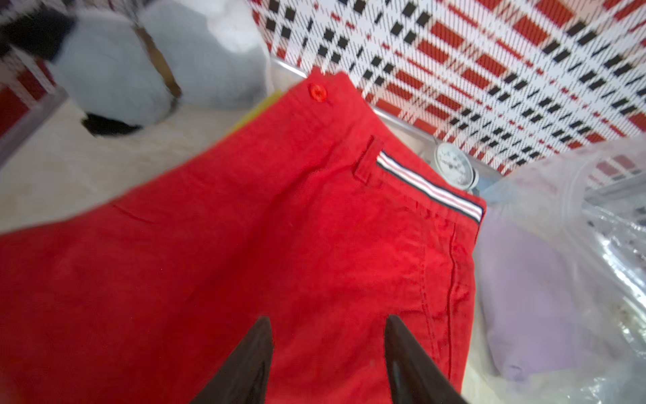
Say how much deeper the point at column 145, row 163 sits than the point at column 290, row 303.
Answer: Approx. 151 millimeters
